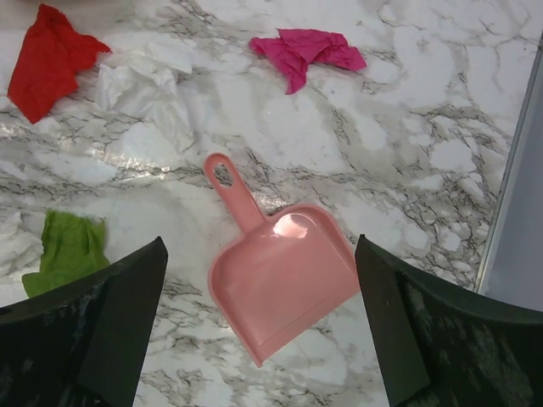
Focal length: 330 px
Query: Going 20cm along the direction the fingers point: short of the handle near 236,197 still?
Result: No
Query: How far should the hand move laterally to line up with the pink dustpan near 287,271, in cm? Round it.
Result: 2cm to the right or so.
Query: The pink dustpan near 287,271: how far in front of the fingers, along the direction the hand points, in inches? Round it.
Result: Approximately 4in.
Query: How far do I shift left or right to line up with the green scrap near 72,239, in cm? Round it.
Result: Approximately 18cm to the left.
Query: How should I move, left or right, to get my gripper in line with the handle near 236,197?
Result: It's left for the handle near 236,197.
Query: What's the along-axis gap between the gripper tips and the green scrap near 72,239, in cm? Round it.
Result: 10cm in the pointing direction.
